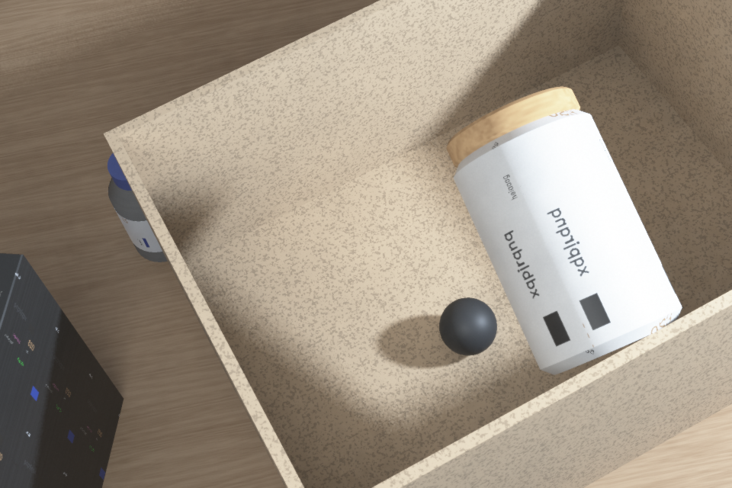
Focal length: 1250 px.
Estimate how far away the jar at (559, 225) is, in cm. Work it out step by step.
Actual span ≈ 14.7 cm
Opposite edges: (504, 105), (616, 349)
Span in the image = √((616 - 504)² + (349 - 105)²) = 268 px
Distance from the camera = focal length · actual span / span in the image = 1250 · 14.7 / 268 = 68.6 cm
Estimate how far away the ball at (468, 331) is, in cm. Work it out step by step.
Actual span ≈ 3.9 cm
Opposite edges: (468, 297), (468, 354)
Span in the image = 354 - 297 = 57 px
Distance from the camera = focal length · actual span / span in the image = 1250 · 3.9 / 57 = 85.5 cm
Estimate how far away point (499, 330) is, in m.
0.873
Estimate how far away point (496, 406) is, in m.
0.844
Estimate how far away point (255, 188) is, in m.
0.900
